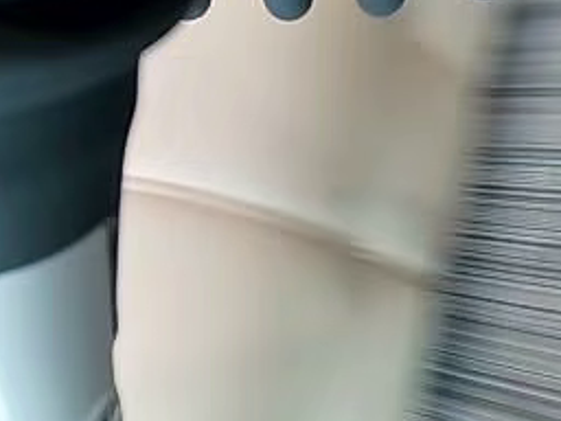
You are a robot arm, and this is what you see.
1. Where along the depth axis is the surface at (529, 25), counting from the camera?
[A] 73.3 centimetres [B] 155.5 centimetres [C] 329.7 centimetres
A
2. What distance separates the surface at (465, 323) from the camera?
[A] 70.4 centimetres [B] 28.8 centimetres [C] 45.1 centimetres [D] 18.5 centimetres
A
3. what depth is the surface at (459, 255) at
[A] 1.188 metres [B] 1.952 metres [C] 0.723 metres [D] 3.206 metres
C
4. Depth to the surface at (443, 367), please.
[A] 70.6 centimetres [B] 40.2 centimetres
A
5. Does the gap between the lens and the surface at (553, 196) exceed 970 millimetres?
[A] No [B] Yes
A
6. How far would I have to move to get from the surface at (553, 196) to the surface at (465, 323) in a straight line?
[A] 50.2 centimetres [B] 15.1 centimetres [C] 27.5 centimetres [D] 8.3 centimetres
B
